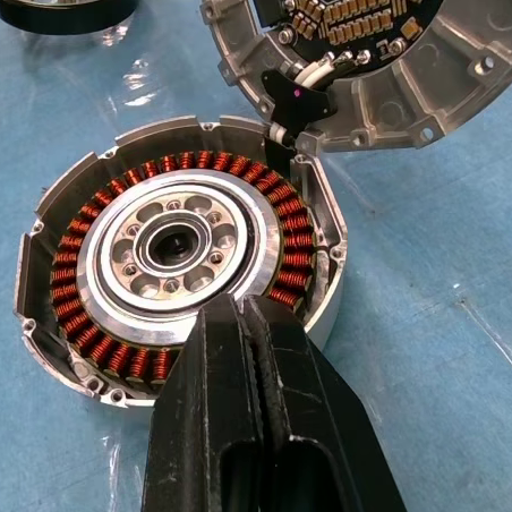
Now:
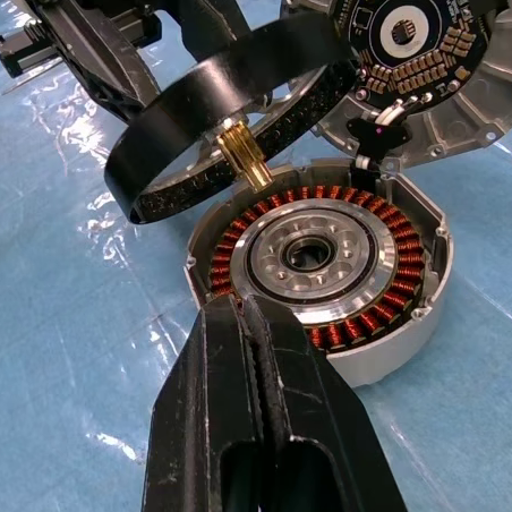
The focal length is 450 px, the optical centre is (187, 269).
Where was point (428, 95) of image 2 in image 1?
[366, 54]
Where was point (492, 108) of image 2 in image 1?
[437, 92]
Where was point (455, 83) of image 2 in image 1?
[400, 43]
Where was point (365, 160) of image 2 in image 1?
[280, 130]
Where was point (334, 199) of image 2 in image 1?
[233, 176]
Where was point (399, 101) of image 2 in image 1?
[330, 55]
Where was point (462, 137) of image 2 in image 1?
[395, 126]
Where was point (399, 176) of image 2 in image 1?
[314, 161]
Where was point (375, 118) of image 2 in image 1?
[296, 74]
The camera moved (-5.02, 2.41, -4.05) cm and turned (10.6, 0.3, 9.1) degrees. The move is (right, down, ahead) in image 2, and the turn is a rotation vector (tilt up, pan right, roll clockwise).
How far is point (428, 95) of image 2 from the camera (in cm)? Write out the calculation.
In image 1: (366, 54)
Lens distortion: small
With the camera's turn undone = (366, 54) rotated by (-10.6, -0.3, -9.1) degrees = (323, 126)
Disparity in x = 323 − 428 = -105 px
Pixels from centre = 323 − 187 = 136 px
Depth = (focal length × move right − pixels from centre × move ahead) ÷ disparity = (450 × (-5.02) − 136 × (-4.05)) ÷ (-105) = (-2259 − (-550.8)) ÷ (-105) = -1708.2 ÷ (-105) = 16.3 cm
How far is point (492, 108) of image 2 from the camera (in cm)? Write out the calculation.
In image 1: (437, 92)
Lens distortion: small
With the camera's turn undone = (437, 92) rotated by (-10.6, -0.3, -9.1) degrees = (396, 149)
Disparity in x = 396 − 492 = -96 px
Pixels from centre = 396 − 187 = 209 px
Depth = (focal length × move right − pixels from centre × move ahead) ÷ disparity = (450 × (-5.02) − 209 × (-4.05)) ÷ (-96) = (-2259 − (-846.45)) ÷ (-96) = -1412.55 ÷ (-96) = 14.7 cm
